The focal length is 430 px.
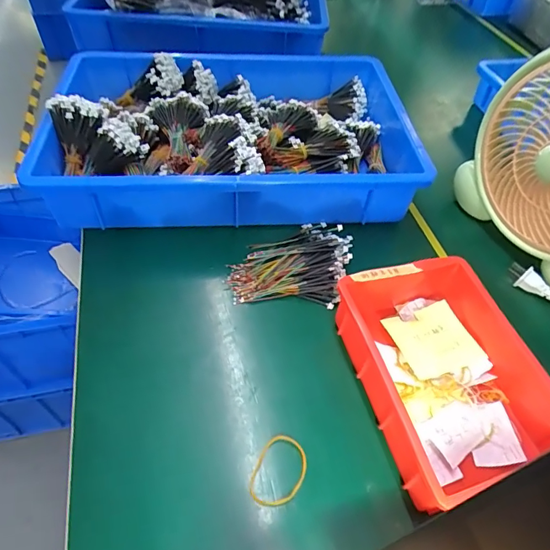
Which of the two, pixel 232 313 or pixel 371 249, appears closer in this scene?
pixel 232 313

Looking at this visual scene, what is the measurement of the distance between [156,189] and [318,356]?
23.8cm

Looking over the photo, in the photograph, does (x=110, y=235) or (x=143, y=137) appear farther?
(x=143, y=137)

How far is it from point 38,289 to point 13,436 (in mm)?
380

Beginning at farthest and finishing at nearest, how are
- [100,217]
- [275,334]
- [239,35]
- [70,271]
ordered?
[70,271]
[239,35]
[100,217]
[275,334]

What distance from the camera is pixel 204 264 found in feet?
1.565

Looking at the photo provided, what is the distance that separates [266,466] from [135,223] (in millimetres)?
304

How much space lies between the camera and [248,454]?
0.346m

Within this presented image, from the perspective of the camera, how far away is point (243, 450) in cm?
34.7

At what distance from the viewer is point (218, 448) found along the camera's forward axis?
1.133ft

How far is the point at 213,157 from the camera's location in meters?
0.527

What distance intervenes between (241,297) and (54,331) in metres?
0.491

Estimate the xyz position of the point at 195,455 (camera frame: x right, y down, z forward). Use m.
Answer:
(-0.064, 0.144, 0.341)

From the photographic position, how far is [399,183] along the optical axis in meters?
0.479

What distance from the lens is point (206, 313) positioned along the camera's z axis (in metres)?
0.432

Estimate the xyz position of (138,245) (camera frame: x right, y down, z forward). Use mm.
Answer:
(-158, -34, 498)

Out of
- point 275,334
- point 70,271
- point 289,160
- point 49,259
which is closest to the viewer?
point 275,334

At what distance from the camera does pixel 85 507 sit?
30.8 cm

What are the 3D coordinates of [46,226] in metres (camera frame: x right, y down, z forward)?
(-0.535, -0.113, 0.999)

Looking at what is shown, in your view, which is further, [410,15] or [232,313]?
[410,15]

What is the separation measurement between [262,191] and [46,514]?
3.600 feet

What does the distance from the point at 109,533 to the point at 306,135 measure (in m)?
0.500

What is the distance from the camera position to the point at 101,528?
0.302 meters
